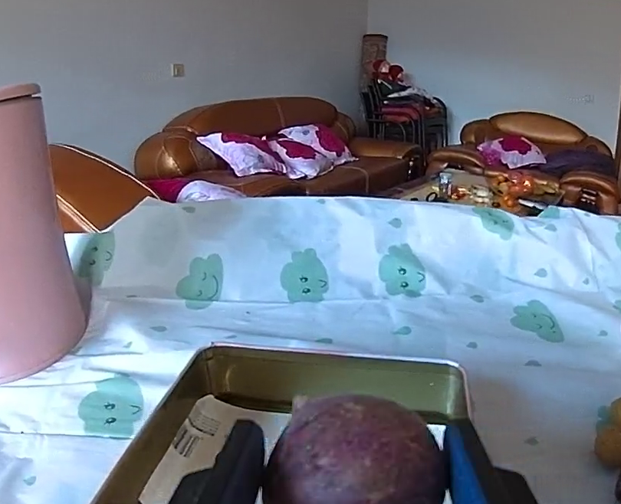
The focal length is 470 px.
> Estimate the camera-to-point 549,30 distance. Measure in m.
Point 549,30 sits about 3.65 meters away.
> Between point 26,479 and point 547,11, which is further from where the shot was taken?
It would be point 547,11.
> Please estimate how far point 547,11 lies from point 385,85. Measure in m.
1.76 meters
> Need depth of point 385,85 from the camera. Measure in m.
4.21 meters from the camera.
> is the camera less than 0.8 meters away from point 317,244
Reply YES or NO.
YES.
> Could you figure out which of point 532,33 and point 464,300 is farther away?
Point 532,33 is further.
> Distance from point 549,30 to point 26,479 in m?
Close to 4.75 meters.
